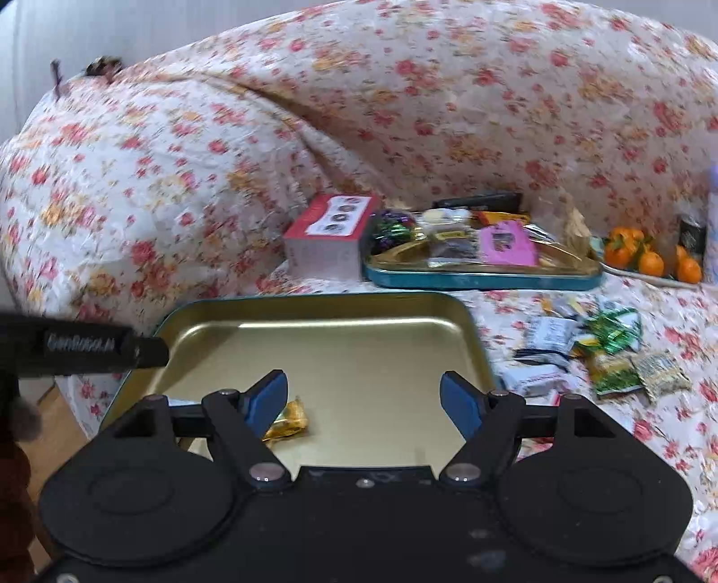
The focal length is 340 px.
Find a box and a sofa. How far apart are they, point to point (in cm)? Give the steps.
Box: at (328, 242), depth ≈ 40.3 cm
Sofa: at (584, 135), depth ≈ 36.3 cm
Offset in the image plane ≈ 39.1 cm
Depth offset = 40.3 - 36.3 = 4.0 cm
Straight-line distance = sqrt(offset in the image plane^2 + depth offset^2) = sqrt(39.1^2 + 4.0^2) = 39.3 cm
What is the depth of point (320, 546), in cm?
3.8
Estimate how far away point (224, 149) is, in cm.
37.2
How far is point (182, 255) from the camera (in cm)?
31.3
